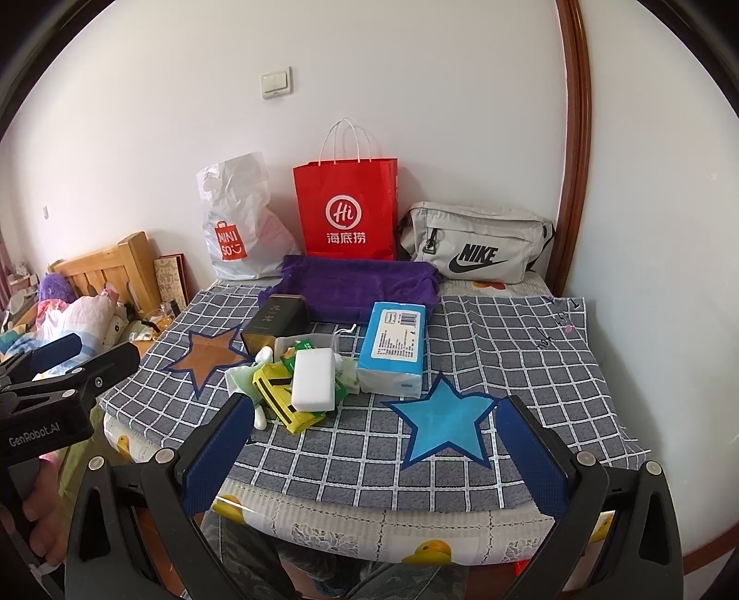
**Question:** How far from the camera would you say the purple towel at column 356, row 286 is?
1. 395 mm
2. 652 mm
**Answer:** 2

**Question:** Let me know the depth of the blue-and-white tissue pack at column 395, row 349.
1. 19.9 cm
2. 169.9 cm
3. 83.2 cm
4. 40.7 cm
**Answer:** 4

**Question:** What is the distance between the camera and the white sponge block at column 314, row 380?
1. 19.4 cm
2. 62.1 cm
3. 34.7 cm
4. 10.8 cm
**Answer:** 3

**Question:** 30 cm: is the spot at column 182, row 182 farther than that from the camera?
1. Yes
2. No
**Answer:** 1

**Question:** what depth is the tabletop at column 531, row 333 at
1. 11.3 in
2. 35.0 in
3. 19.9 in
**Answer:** 3

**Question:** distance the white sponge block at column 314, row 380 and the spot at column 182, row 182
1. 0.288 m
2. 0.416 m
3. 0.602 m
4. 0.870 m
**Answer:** 4

